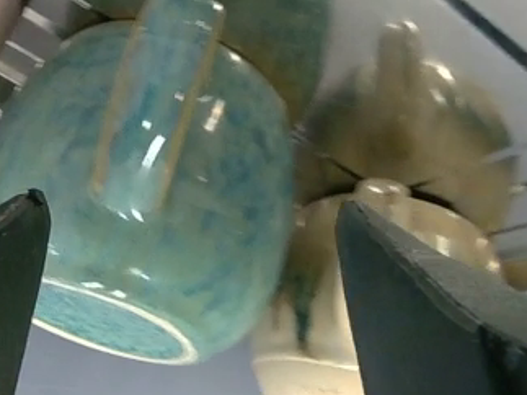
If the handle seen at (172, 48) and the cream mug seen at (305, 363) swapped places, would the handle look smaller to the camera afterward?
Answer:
yes
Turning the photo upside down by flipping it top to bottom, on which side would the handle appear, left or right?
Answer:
left
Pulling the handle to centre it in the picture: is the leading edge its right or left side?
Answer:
right
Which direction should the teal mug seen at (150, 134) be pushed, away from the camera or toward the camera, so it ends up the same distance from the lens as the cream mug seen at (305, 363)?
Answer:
away from the camera
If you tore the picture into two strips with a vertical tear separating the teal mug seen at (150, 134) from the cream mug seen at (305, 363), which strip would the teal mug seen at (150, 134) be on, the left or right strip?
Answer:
left
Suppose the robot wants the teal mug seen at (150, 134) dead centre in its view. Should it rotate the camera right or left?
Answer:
left
